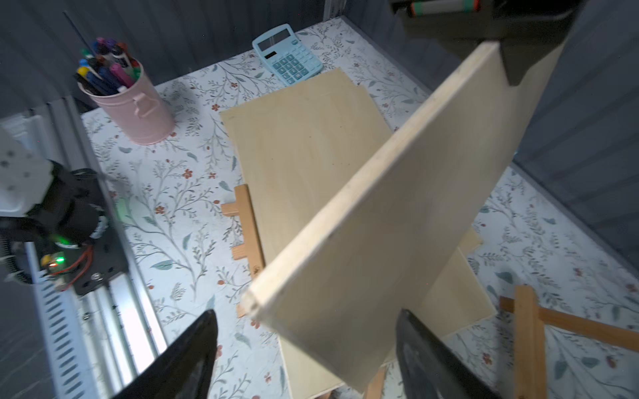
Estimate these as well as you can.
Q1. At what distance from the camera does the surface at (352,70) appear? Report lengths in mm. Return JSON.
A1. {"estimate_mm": 592}

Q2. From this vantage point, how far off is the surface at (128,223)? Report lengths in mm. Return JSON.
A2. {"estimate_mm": 382}

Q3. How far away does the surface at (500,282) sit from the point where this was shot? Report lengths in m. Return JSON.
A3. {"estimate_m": 0.392}

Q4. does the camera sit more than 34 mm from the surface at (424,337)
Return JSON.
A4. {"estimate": true}

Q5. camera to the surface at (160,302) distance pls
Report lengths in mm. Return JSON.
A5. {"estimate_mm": 338}

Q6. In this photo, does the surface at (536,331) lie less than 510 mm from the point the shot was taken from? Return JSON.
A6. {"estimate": true}

